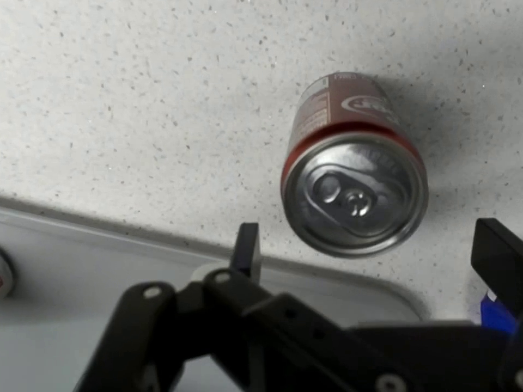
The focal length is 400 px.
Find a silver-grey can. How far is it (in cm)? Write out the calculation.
Location: (354, 185)
Opposite edges: (283, 203), (406, 135)
Size in the image = sqrt((406 - 283)**2 + (203 - 135)**2) = 141 px
Real size ~ 5.2 cm
Depth = focal length * real size / size in the image = 400 * 5.2 / 141 = 14.8 cm
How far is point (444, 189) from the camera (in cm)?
25.9
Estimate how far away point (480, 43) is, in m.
0.217
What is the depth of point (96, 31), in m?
0.227
